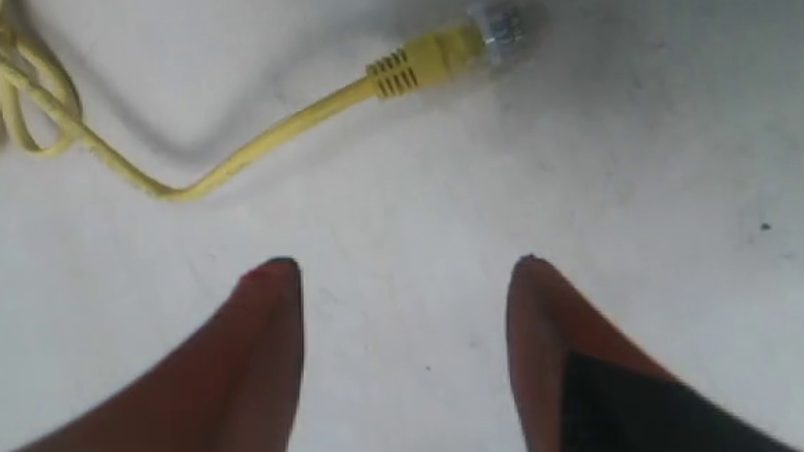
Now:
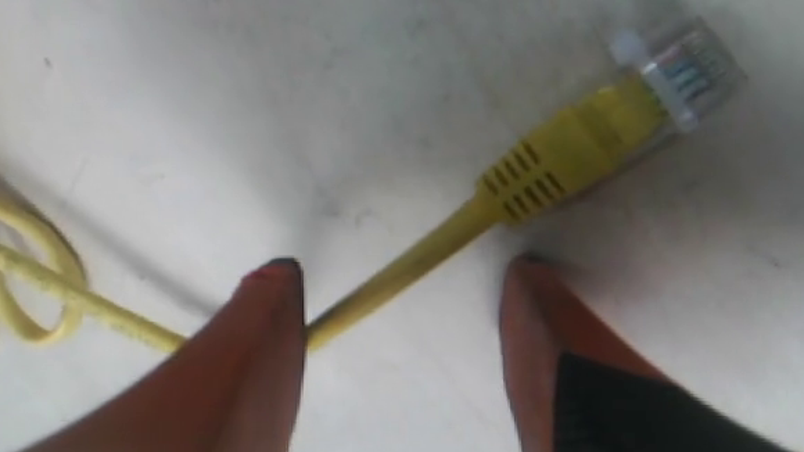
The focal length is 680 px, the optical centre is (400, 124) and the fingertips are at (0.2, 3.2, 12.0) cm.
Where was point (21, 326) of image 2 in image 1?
[23, 139]
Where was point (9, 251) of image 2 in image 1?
[30, 79]
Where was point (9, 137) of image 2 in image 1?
[53, 4]
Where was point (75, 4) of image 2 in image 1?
out of view
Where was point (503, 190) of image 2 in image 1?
[381, 75]
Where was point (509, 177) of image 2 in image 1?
[387, 68]
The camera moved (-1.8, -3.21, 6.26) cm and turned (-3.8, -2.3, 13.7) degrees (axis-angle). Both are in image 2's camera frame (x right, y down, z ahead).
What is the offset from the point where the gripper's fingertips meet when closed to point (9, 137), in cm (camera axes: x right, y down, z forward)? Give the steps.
In image 1: (53, 4)
Lens distortion: small
Without the rotation = (53, 4) rotated by (3.8, 2.3, -13.7) degrees = (60, 42)
Disparity in y = 42 - 137 = -95 px
Pixels from centre = 42 - 124 = -82 px
Depth = (focal length * move down - pixels from centre * move ahead) / disparity = (680 * (-3.21) - (-82) * 6.26) / (-95) = (-2182.8 - (-513.32)) / (-95) = -1669.48 / (-95) = 17.6 cm
Right of the camera = (x - centre x) * depth / focal length = (9 - 400) * 17.6 / 680 = -10.1 cm
Down from the camera = (y - centre y) * depth / focal length = (137 - 124) * 17.6 / 680 = 0.3 cm
From the fingertips = (right, down, depth) - fingertips = (-10.1, 0.3, 17.6) - (0.2, 3.2, 12.0) = (-10.3, -2.9, 5.6) cm
Between the fingers? no
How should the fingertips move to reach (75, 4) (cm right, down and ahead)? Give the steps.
In image 1: out of view, so can't triangulate
Depth by eye ~ 15.3 cm
Right of the camera ~ -7.2 cm
Down from the camera ~ -2.6 cm
From the fingertips = (right, down, depth) - fingertips = (-7.2, -2.6, 15.3) - (0.2, 3.2, 12.0) = (-7.4, -5.8, 3.3) cm
Between the fingers? no
